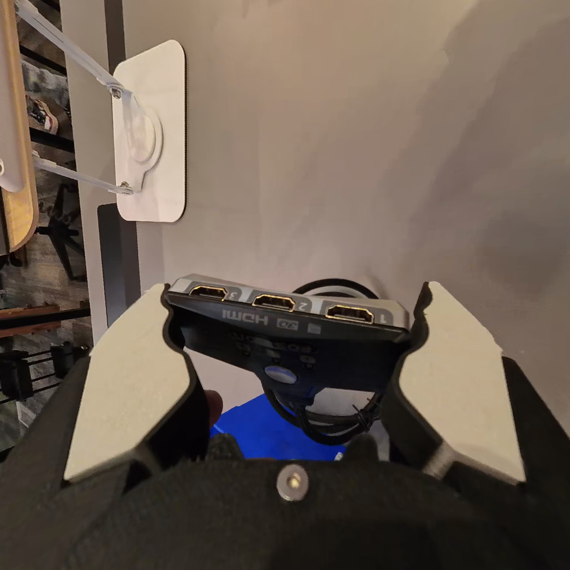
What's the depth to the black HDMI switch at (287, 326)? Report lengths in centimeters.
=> Maybe 9.1 centimeters.
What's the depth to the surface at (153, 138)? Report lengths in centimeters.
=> Maybe 39.2 centimeters.
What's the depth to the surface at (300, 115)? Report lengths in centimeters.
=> Maybe 28.3 centimeters.
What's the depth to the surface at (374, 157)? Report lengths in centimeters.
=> Maybe 24.7 centimeters.
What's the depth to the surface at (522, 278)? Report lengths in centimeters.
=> Maybe 19.5 centimeters.
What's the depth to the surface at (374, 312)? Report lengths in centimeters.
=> Maybe 8.6 centimeters.
